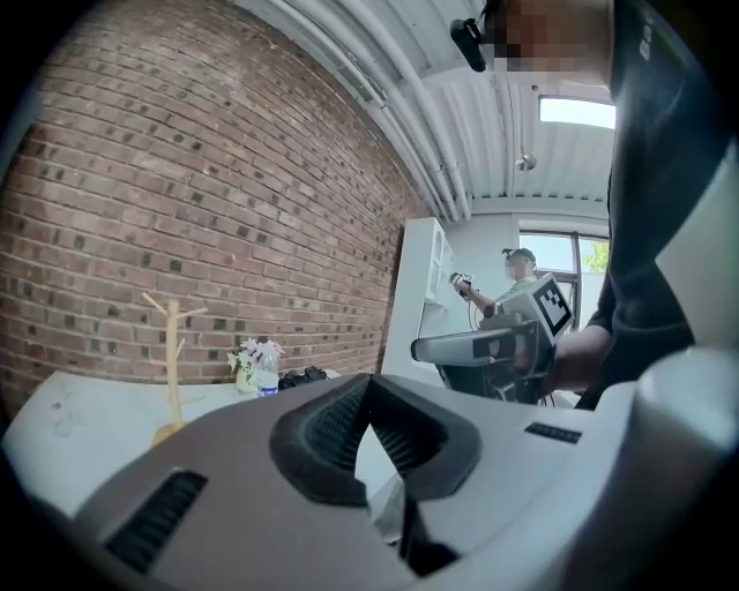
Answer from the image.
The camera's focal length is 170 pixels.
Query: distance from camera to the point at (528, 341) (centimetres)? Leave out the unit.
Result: 13.6
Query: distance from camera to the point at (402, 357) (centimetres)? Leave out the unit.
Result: 127.5
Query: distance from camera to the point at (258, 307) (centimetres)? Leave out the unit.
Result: 63.7
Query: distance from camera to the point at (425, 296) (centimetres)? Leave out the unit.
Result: 126.1
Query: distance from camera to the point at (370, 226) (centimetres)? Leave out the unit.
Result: 116.9
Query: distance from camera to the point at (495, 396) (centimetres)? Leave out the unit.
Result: 15.5
